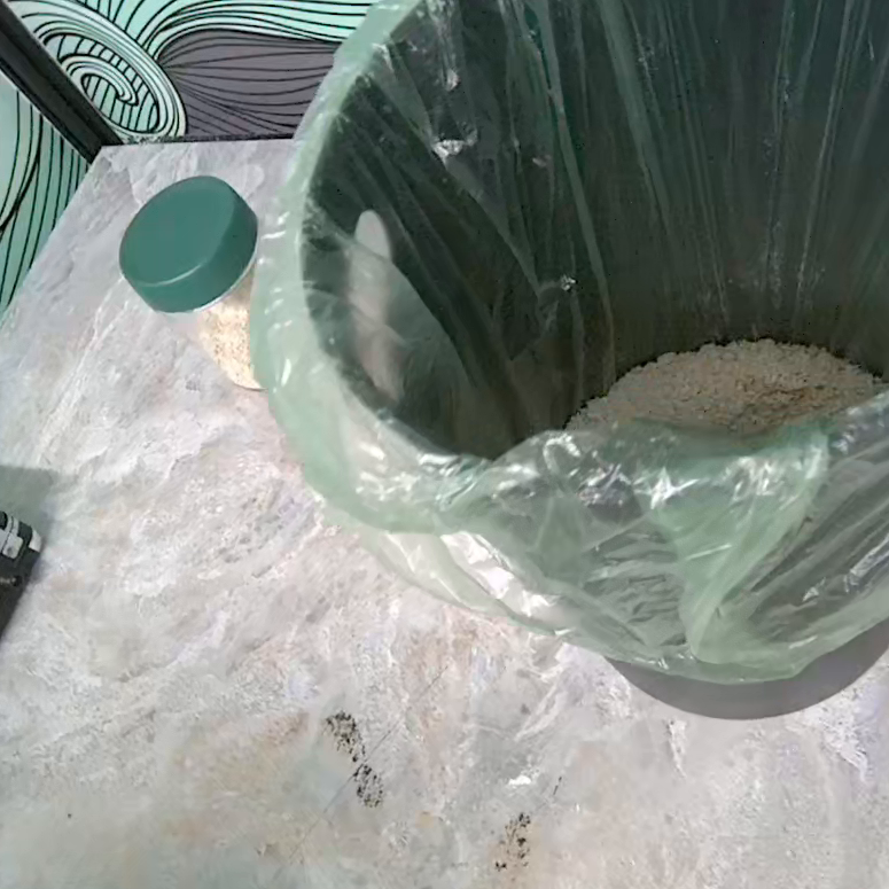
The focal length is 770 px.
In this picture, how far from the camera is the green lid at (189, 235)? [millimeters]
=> Roughly 456 mm.
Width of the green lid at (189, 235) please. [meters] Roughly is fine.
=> I'd put it at 0.08 m.
